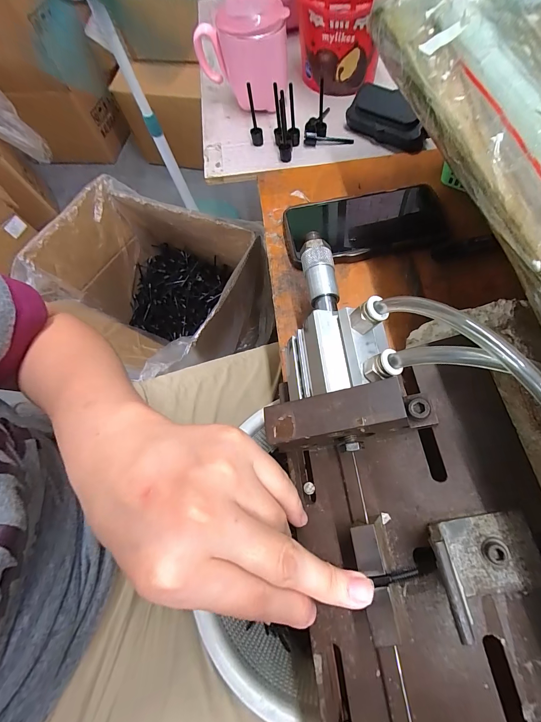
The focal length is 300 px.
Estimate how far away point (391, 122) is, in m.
0.351
